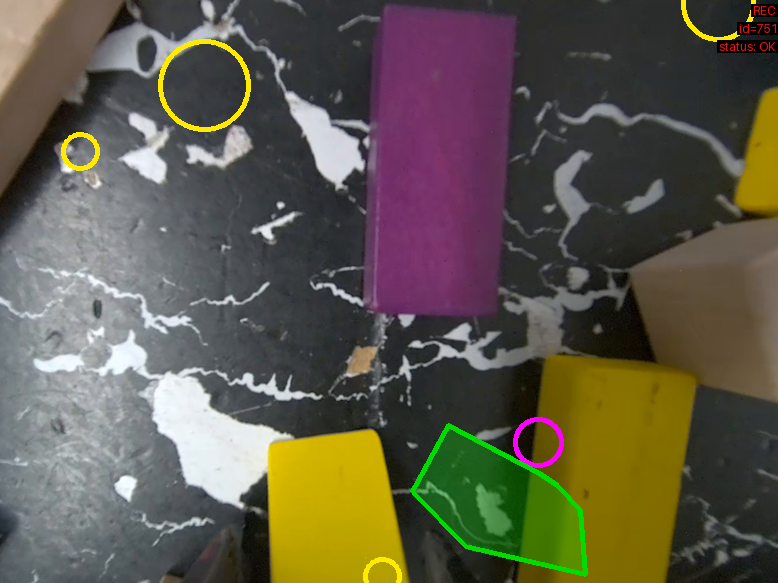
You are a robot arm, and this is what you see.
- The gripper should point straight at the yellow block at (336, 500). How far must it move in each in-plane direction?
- Right: 0.1 cm, up: 1.7 cm
